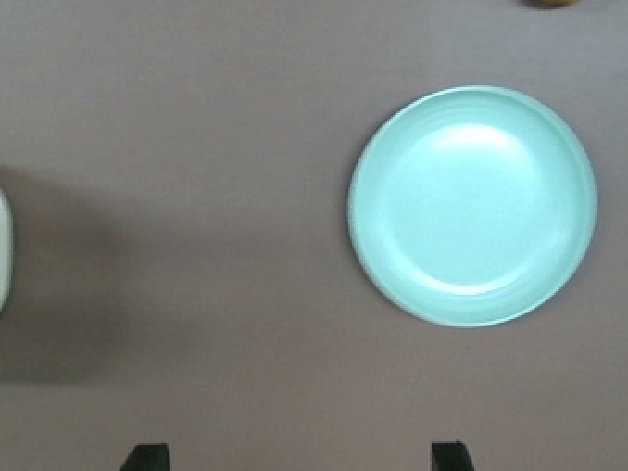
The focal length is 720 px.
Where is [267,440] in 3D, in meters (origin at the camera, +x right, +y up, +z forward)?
(-0.041, -0.183, 0.647)

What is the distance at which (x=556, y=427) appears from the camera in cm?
62.8

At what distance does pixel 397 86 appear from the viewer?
59.1cm

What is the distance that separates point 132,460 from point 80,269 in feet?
1.70

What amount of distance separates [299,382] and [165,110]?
26.3 cm

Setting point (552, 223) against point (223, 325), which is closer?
point (552, 223)

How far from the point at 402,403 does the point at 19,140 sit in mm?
403

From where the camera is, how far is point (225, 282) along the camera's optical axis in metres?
0.63

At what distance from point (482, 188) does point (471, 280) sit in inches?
3.14

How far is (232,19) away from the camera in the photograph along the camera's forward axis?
592 mm

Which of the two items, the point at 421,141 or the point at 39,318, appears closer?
the point at 421,141

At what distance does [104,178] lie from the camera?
62.1 cm

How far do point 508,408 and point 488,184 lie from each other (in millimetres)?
201

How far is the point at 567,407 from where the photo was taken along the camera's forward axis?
24.57 inches

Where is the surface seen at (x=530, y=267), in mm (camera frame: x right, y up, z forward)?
(183, -27, 596)

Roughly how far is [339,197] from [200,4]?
19.8 cm

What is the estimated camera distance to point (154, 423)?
0.65 metres

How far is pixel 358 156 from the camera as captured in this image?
1.977 feet

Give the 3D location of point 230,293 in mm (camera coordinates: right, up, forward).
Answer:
(-72, -50, 629)

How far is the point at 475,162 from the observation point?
0.59m
